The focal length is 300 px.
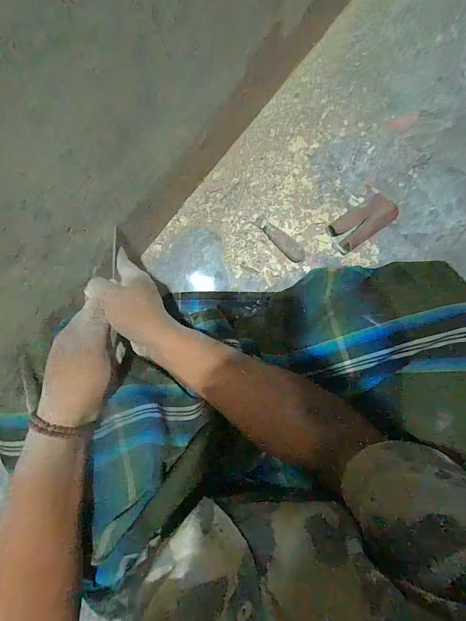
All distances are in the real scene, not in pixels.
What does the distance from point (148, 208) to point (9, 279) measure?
0.211 m

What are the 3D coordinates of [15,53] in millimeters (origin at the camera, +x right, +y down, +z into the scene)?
(-133, -157, 185)

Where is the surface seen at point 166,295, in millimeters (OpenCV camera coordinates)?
(-114, -26, 517)

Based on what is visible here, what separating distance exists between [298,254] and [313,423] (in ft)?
0.943

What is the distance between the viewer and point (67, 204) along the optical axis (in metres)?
0.304

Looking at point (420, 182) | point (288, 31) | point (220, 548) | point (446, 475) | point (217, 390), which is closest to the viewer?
point (446, 475)

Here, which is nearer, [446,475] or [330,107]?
[446,475]

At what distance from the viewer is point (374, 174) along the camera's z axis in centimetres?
51.6

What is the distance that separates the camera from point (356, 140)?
0.517 meters

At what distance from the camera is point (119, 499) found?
0.332 m

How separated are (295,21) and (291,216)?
277mm

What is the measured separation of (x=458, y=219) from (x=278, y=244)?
0.300 m

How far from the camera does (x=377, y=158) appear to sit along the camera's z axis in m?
0.515

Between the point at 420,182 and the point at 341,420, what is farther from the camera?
the point at 420,182

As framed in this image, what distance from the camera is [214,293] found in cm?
52.0

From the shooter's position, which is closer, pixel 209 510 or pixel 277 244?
pixel 209 510

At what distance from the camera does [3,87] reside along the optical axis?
190 mm

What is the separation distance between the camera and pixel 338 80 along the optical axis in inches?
20.69

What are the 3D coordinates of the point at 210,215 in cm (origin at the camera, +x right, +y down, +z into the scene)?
(-3.8, -16.4, 52.1)

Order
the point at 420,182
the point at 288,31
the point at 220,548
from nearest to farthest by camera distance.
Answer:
the point at 220,548, the point at 288,31, the point at 420,182

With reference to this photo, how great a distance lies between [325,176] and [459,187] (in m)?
0.217

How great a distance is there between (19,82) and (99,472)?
35.0 centimetres

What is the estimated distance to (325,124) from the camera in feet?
1.716
